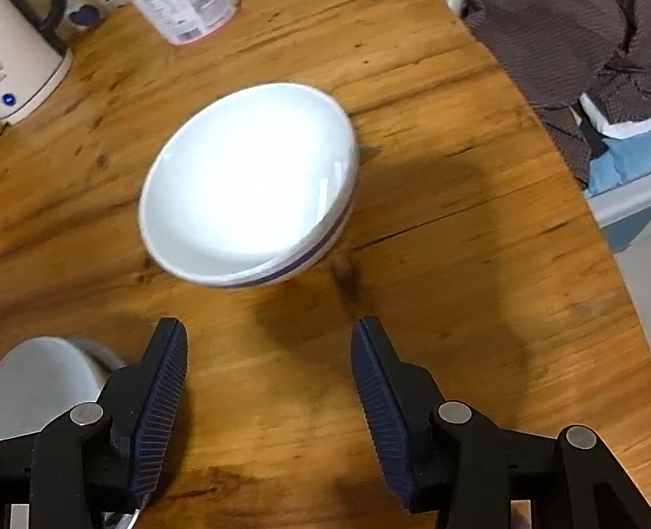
(1) Say the depth of the brown cloth at [581, 29].
Solution: 44.8 cm.
(2) What is the distance between the camera and the shallow metal dish at [121, 525]?
Solution: It's roughly 16.5 cm from the lens.
(3) Checking: how far is the spot at pixel [125, 227] from my camera right now?
Solution: Roughly 29.5 cm from the viewpoint.
(4) How much distance separates the camera from the spot at pixel [126, 172]?
Solution: It's 32.5 cm away.
(5) Looking from the camera, how much further away is the spot at pixel [81, 99] than the spot at pixel [500, 246]?
Solution: The spot at pixel [81, 99] is farther by 21.1 cm.
